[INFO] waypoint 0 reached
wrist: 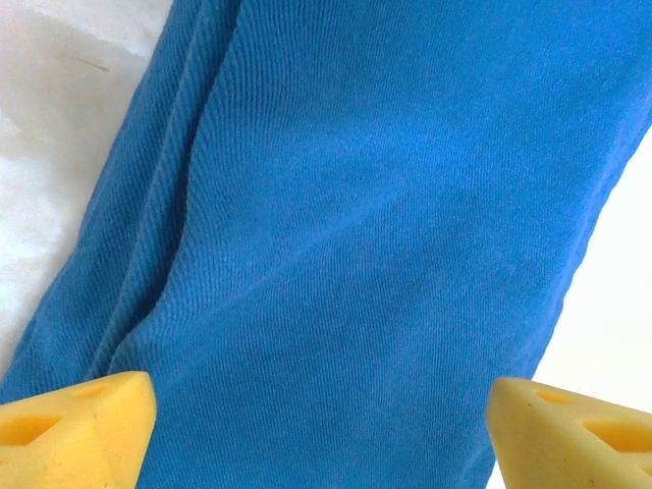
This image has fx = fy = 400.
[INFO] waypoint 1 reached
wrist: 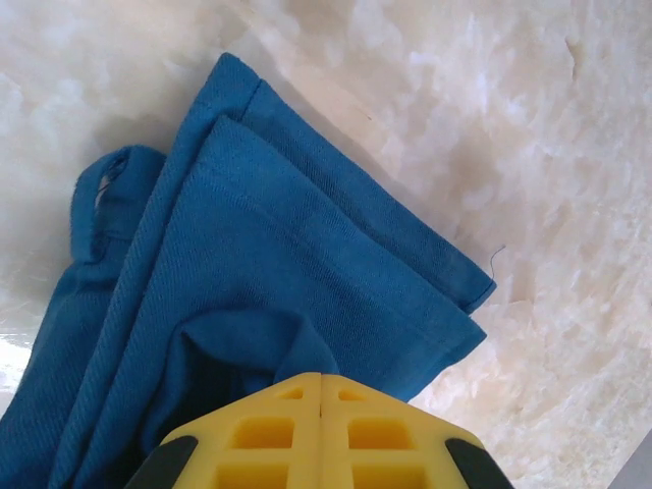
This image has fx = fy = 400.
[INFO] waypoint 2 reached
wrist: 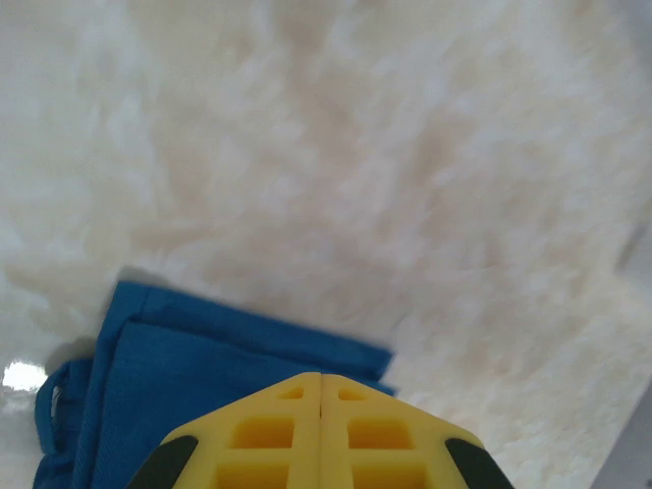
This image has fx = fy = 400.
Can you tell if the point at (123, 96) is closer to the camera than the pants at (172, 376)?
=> Yep.
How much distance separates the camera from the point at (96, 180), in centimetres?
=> I'd estimate 20.7 centimeters.
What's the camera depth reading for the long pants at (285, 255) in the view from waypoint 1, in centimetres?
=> Looks like 19.3 centimeters.
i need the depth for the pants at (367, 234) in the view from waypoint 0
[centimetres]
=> Maybe 16.2 centimeters.
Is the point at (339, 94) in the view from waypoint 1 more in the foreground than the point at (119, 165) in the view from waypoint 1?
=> Nope.
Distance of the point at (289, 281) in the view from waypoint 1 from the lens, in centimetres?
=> The depth is 19.7 centimeters.
